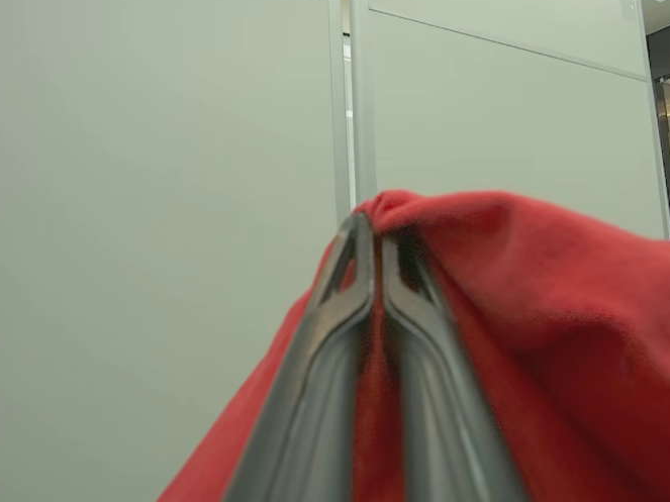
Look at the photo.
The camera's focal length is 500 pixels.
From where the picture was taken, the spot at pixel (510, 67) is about 44.9 in away.
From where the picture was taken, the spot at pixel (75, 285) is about 27.0 in away.
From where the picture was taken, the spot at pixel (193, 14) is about 30.2 in away.
